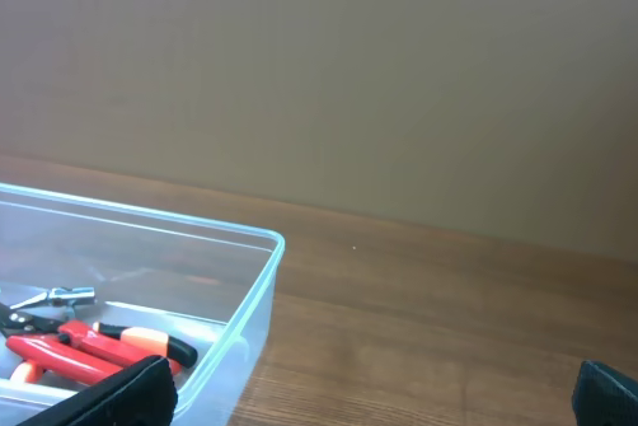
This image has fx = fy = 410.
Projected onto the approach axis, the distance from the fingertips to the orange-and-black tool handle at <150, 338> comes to 7.2 inches.
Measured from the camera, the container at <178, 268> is 14.3 inches away.
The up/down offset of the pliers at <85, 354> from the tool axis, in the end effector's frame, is 4.9 inches down.
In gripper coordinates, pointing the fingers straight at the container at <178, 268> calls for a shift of 6.9 inches to the left and 4.5 inches down.
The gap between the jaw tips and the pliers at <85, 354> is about 10.9 inches.
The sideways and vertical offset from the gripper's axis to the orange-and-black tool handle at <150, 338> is 6.9 inches to the left and 5.5 inches down.
